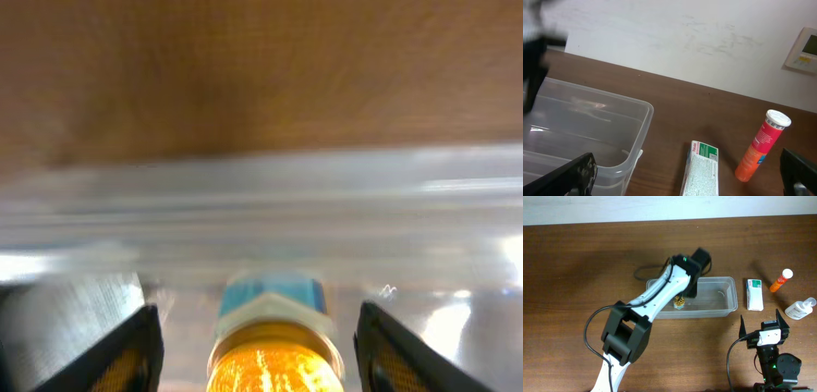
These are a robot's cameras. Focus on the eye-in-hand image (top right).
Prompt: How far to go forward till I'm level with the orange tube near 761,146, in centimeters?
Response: approx. 14.2cm

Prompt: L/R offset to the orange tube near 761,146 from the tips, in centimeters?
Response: right: 12.2cm

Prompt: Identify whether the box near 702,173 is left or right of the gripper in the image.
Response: right

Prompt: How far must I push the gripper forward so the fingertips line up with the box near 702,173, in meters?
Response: approx. 0.121m

